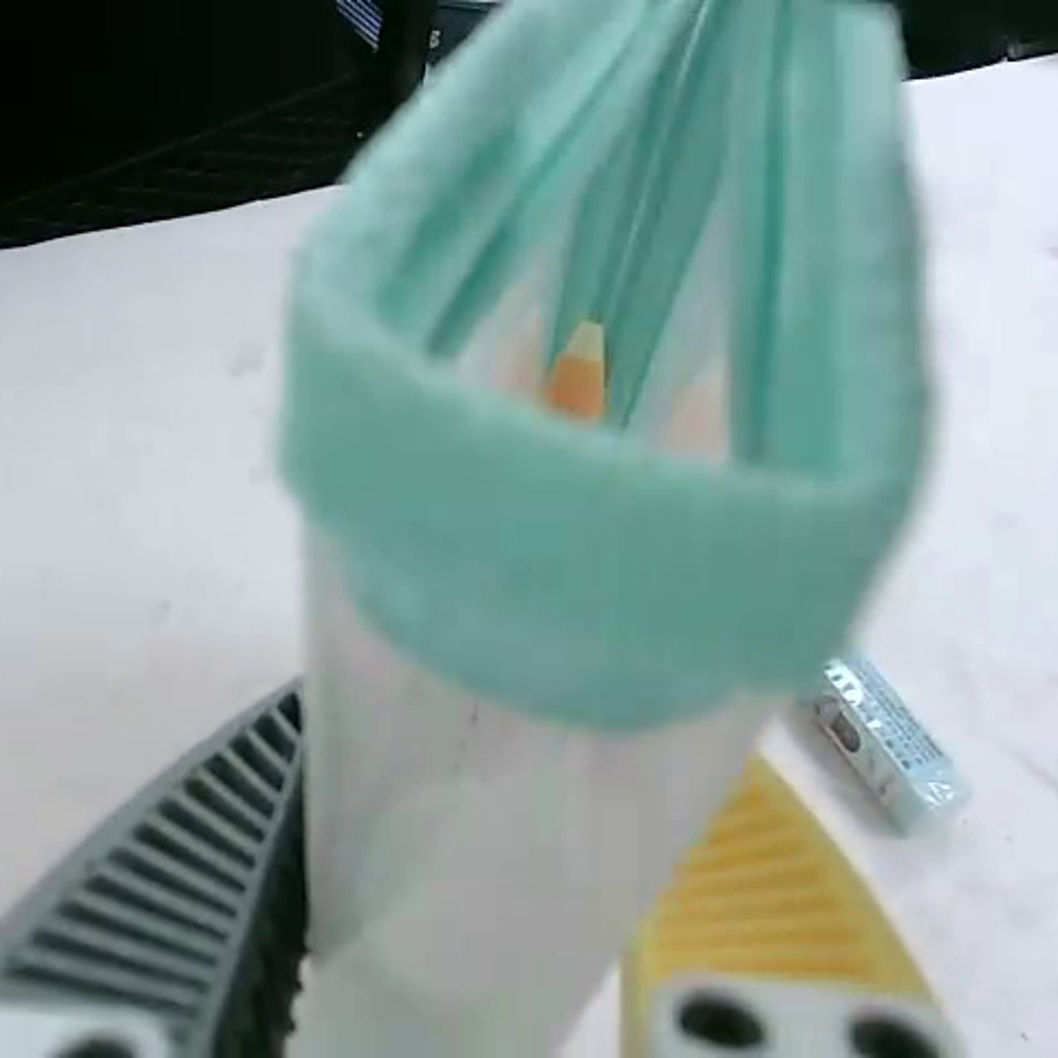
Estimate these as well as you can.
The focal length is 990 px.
Q: How wide should I open the fingers to get around the pale-blue box? Use a full sentence.
A: To grasp the pale-blue box, the gripper must open about 2.0cm.
Q: Camera-to-pale-blue box range? Use a full sentence.
A: The pale-blue box has a depth from the camera of 24.5cm.
